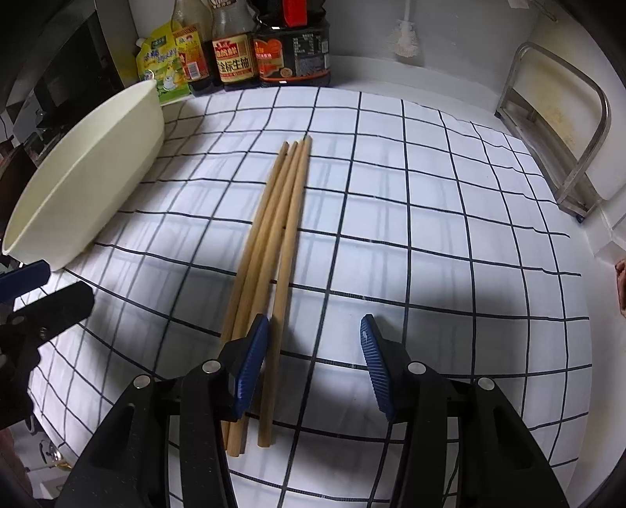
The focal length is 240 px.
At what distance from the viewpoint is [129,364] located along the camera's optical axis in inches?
4.57

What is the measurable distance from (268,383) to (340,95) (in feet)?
0.90

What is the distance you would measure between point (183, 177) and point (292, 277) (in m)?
0.15

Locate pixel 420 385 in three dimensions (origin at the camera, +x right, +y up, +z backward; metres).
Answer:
(0.035, -0.039, -0.066)

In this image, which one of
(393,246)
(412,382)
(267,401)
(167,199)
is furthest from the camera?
(167,199)

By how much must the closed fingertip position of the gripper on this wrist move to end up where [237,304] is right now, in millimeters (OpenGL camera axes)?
(-45, 15, -4)

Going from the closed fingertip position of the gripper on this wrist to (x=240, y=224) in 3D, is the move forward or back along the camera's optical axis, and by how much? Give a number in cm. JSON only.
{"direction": "forward", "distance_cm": 3.1}

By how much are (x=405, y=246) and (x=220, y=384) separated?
0.428ft

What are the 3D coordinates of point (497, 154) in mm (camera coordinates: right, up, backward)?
(196, 121, -181)

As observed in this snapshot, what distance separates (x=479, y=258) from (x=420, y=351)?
0.264ft

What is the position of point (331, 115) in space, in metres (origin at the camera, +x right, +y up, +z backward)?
(0.017, 0.154, -0.210)

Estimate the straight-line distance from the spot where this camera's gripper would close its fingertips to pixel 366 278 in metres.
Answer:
0.04

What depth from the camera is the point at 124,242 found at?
16.1 cm

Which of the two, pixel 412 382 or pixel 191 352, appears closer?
pixel 412 382

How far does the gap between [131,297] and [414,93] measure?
420 mm

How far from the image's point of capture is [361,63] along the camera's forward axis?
26.4 centimetres

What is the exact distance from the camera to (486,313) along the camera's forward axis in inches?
4.83

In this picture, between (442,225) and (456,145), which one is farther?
(456,145)

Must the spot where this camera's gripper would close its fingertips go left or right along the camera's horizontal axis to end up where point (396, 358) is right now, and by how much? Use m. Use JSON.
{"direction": "right", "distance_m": 0.030}

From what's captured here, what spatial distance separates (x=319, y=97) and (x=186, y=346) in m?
0.26

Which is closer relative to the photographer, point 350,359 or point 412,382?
point 412,382

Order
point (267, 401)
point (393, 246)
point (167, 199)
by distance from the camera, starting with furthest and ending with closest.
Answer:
1. point (167, 199)
2. point (393, 246)
3. point (267, 401)

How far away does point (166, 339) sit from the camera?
12.5 cm

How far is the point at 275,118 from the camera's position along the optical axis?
0.722 ft

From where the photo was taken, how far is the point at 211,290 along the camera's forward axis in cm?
14.0

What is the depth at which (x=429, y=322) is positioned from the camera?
0.411 ft

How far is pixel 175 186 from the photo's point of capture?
0.19 metres
